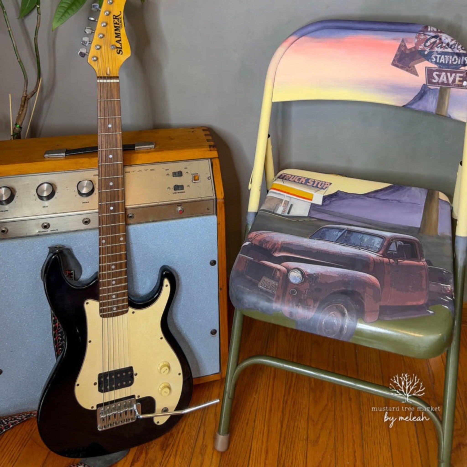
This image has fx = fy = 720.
**Question:** For a two-finger grasp, how wide is the cream pickguard?
(1) 0.7 feet
(2) 1.4 feet
**Answer:** (1) 0.7 feet

**Question:** What's the minimum gripper opening that fits around the black guitar body?
(1) 1.4 feet
(2) 0.6 feet
(3) 0.9 feet
**Answer:** (3) 0.9 feet

**Question:** Let me know the length of the guitar bridge.
**Answer:** 0.3 feet

**Question:** What's the depth of the cream pickguard in this frame?
(1) 11.1 feet
(2) 17.1 feet
(3) 7.3 feet
(4) 4.8 feet
**Answer:** (4) 4.8 feet

**Question:** Would you mind estimating how wide the chair seat is?
(1) 1.2 feet
(2) 2.3 feet
**Answer:** (1) 1.2 feet

**Question:** What's the depth to the fretboard?
(1) 4.5 feet
(2) 8.2 feet
**Answer:** (1) 4.5 feet

**Question:** Checking: how far is the black guitar body from my camera right now?
(1) 1.1 feet
(2) 0.5 feet
(3) 2.2 feet
(4) 4.6 feet
**Answer:** (4) 4.6 feet

